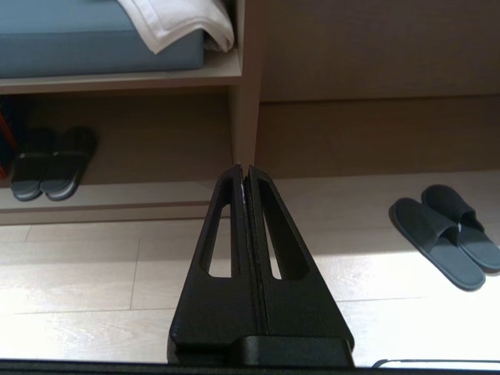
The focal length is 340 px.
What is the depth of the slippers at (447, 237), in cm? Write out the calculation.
Real size: about 17.9 cm
Opposite edges: (426, 258), (475, 211)
Apparent size = sqrt((475 - 426)^2 + (258 - 211)^2) = 68 px
Depth = focal length * real size / apparent size = 340 * 17.9 / 68 = 89.5 cm
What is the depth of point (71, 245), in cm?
89.4
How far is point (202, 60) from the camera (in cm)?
63.6
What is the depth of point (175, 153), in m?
1.005
